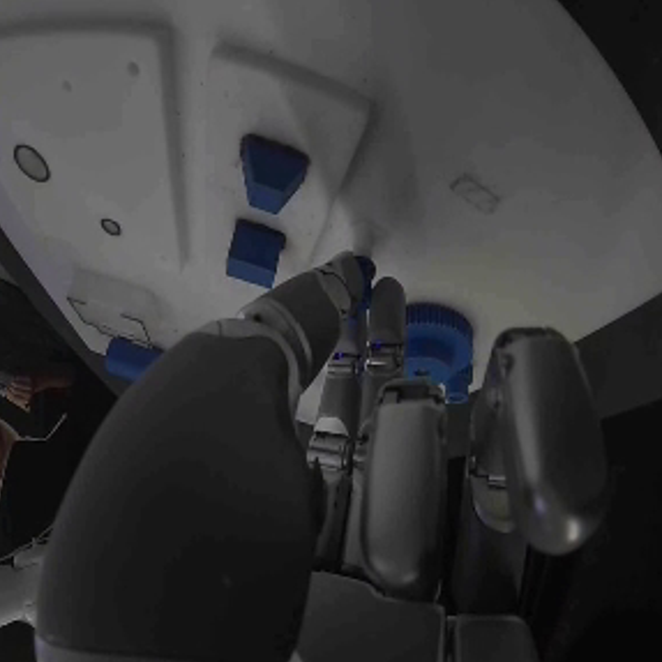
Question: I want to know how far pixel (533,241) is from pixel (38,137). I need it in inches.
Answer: 8.6

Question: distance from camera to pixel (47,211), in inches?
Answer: 5.0

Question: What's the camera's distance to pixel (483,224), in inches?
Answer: 4.9

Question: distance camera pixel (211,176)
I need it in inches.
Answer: 4.5

